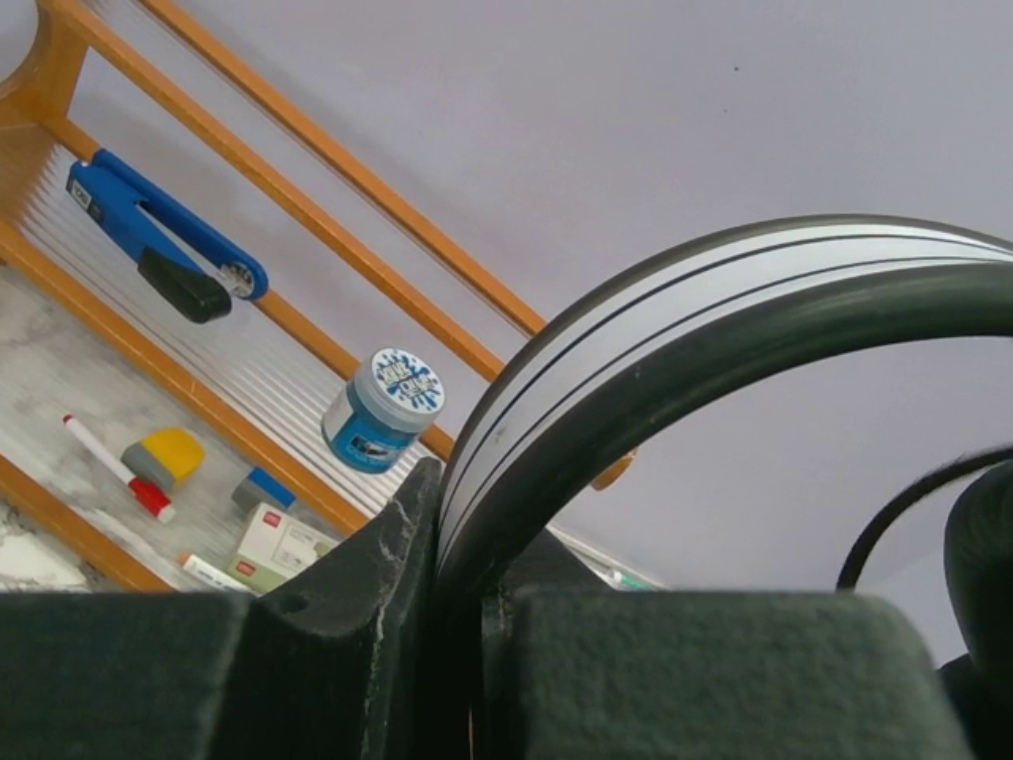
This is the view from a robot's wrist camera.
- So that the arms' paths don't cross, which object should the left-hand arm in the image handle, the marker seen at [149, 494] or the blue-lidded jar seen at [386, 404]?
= the marker
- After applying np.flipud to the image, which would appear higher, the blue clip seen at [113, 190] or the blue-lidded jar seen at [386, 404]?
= the blue-lidded jar
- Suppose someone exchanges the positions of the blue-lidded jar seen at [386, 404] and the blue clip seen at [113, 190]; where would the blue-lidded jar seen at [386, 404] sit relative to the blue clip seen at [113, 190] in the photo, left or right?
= left
